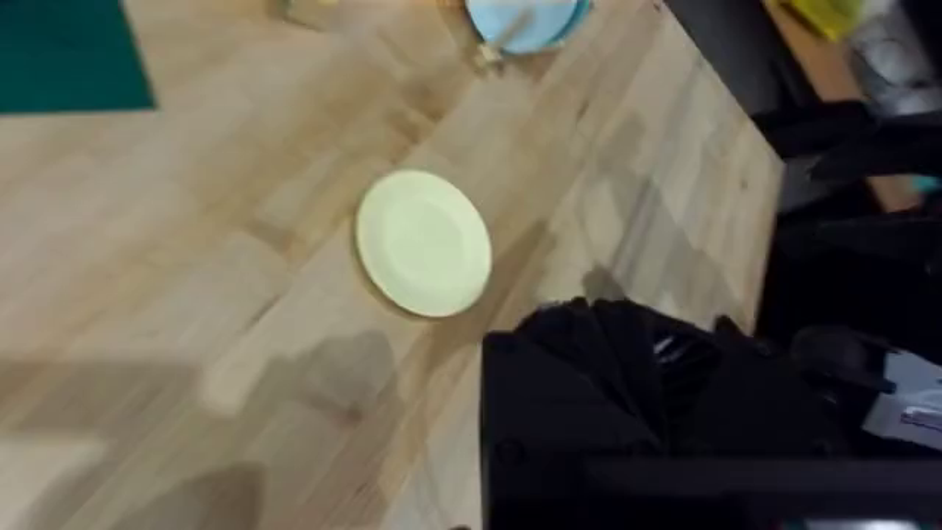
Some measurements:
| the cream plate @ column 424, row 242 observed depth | 40.4 cm |
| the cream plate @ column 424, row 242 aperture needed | 11.6 cm |
